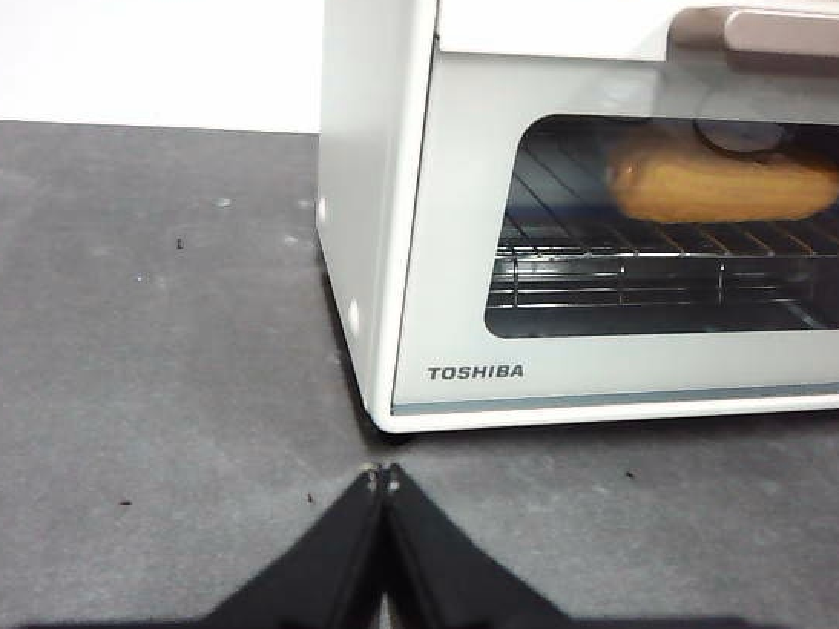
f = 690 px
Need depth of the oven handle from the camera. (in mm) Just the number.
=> 196
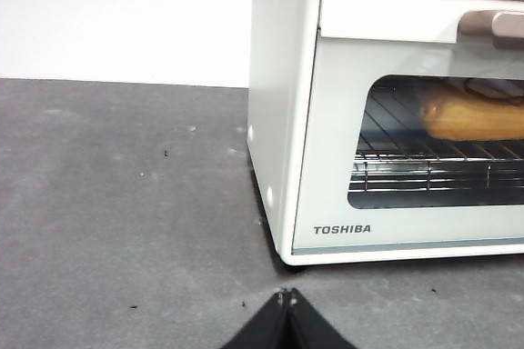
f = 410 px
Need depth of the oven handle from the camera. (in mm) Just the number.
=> 193
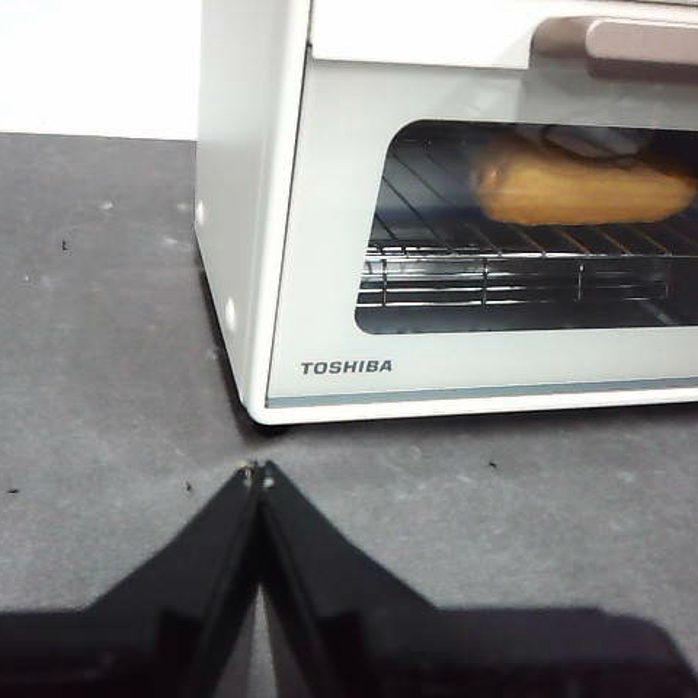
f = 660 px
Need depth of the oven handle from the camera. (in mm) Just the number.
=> 194
